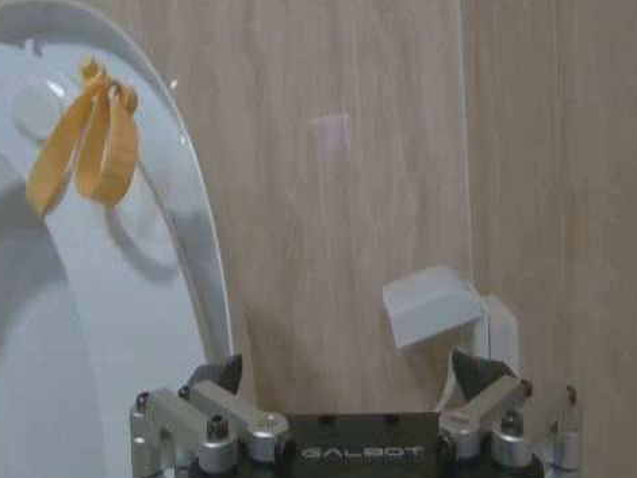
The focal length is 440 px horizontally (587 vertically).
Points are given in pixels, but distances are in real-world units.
### If I drew a straight line from the spot at pixel x=276, y=234 to the spot at pixel x=79, y=132, how long would it be? A rough figure will do. Say it as you would aloud.
three hundred seventy-one millimetres

### Is the spot at pixel x=122, y=341 at less than 200 millimetres from the camera? Yes or no?
no

### Looking at this photo, what's the depth of the spot at pixel x=103, y=363? A rough figure will do. Say it as you would aloud.
two hundred seventy-four millimetres

### Which is closer to where the photo was taken from, the spot at pixel x=302, y=373 or the spot at pixel x=79, y=132?
the spot at pixel x=79, y=132

### What's the camera depth reading for the spot at pixel x=276, y=234? A rough figure will do. Say it as you would aloud.
six hundred forty-three millimetres

### Quick one: depth of the spot at pixel x=325, y=393? A rough figure will do. Say it as you would aloud.
six hundred sixty-four millimetres

### Camera-to-spot at pixel x=437, y=37 range? A rough figure will do. Say it as you would aloud.
six hundred millimetres

### Say how far the spot at pixel x=122, y=341 is from the spot at pixel x=437, y=37. A rough figure will do. Say it as you would aloud.
five hundred four millimetres

